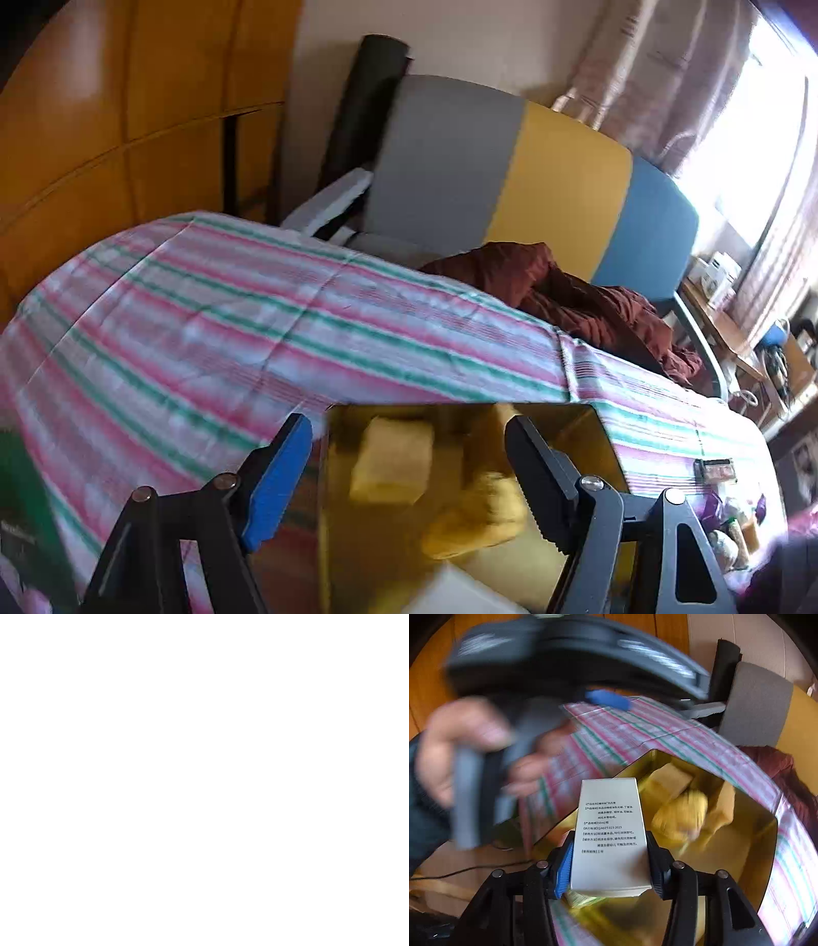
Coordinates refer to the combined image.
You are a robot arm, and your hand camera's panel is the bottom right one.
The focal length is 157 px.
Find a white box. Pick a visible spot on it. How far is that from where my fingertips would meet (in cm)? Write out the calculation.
Where the fingertips would meet: pixel (611, 835), depth ≈ 12.9 cm
White box: pixel (610, 833), depth ≈ 10.4 cm
Ahead = object depth - fingertip depth = 10.4 - 12.9 = -2.5 cm
Right of the fingertips ≈ -0.1 cm
Down from the fingertips ≈ -0.8 cm
Distance = √(ahead² + right² + down²) = √((-2.5)² + (-0.1)² + (-0.8)²) = 2.6 cm
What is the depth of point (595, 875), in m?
0.086
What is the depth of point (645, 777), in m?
0.303
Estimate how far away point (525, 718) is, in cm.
6.9
